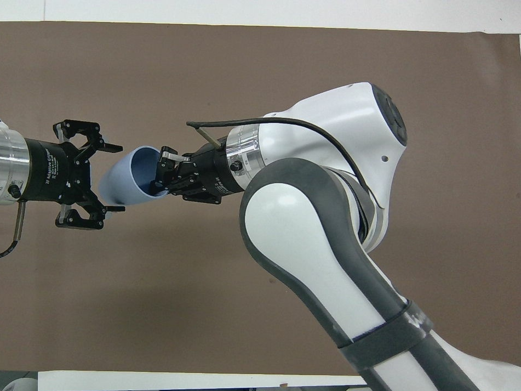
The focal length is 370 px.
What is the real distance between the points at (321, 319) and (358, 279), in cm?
4.6
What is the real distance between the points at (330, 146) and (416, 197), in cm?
60.5
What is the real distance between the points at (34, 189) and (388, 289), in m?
0.38
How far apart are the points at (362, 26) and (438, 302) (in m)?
0.66
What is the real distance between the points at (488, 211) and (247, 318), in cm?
59.9
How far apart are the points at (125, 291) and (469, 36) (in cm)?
100.1
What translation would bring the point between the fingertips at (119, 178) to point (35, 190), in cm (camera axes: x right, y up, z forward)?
-6.5, -2.1, -13.9
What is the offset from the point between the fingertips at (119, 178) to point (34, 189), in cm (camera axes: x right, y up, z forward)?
-6.6, -2.0, -14.1
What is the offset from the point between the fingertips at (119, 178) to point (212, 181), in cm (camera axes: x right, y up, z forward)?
14.2, -0.9, -10.3
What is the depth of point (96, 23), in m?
0.88
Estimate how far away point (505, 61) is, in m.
0.88
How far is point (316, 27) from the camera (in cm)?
88.7
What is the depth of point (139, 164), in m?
0.59
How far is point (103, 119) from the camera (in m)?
0.88
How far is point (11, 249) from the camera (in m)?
0.84
